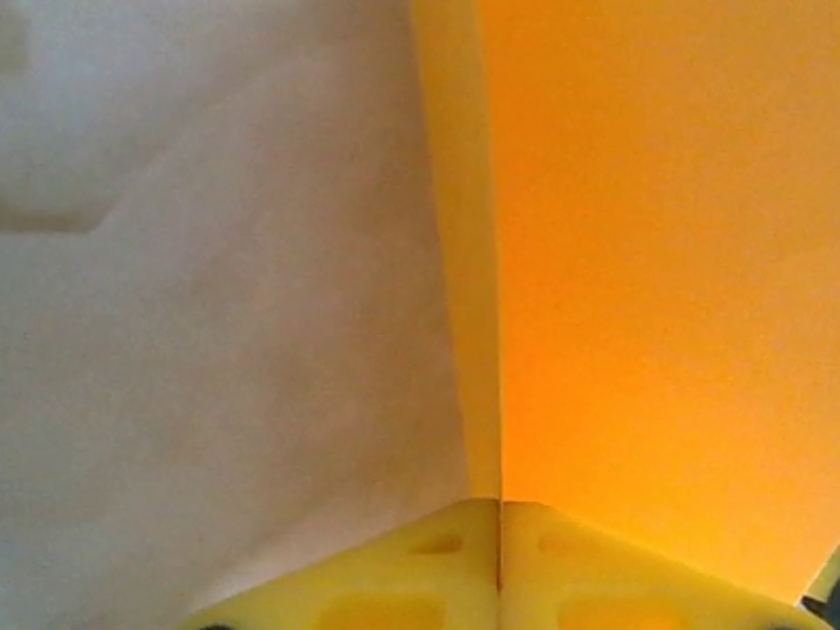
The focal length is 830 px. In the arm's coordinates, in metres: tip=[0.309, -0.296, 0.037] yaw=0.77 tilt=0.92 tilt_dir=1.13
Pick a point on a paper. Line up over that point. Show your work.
Paper: pixel (761, 192)
Where the gripper would land: (370, 485)
Offset right in the picture ~ 0.029 m
Offset up in the picture ~ 0.039 m
Picture right, in the arm's axes = (cos(yaw), sin(yaw)) = (cos(0.77), sin(0.77)) = (0.718, 0.696)
Picture up, in the arm's axes = (-sin(yaw), cos(yaw)) = (-0.696, 0.718)
Move = offset right * picture right + offset up * picture up = 0.029 * (0.718, 0.696) + 0.039 * (-0.696, 0.718) = (-0.006, 0.048) m
Target = tip + move = (0.309, -0.296) + (-0.006, 0.048) = (0.303, -0.248) m
Distance to move = sqrt((-0.006)**2 + 0.048**2) = 0.048 m
Lined up to begin with (within 0.02 m)? 0.048 >= 0.02, so no
